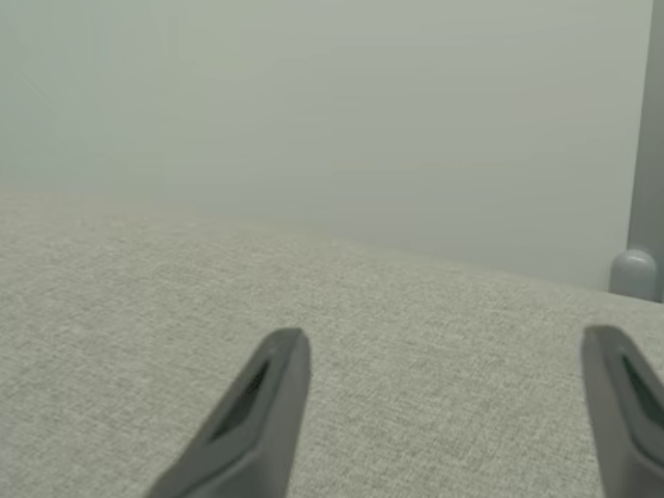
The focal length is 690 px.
Which is further off, the point at (225, 350) or the point at (435, 16)?
(A) the point at (225, 350) (B) the point at (435, 16)
B
Check if the point at (345, 316) is closer to camera than the point at (375, 86).
(A) No (B) Yes
B
What's the range from the camera to the point at (429, 91)?
(A) 35.8 cm (B) 62.6 cm (C) 20.5 cm (D) 11.7 cm
B
Please compute the straight-line distance between the point at (375, 86) and the point at (431, 115).
(A) 1.5 cm (B) 3.0 cm (C) 6.2 cm (D) 12.8 cm
C
